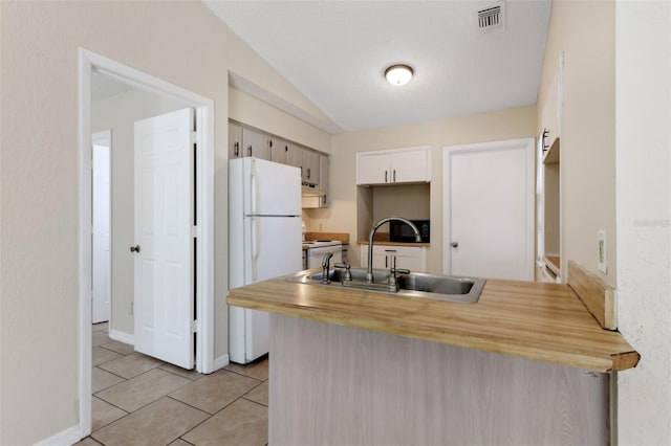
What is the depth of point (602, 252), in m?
0.972
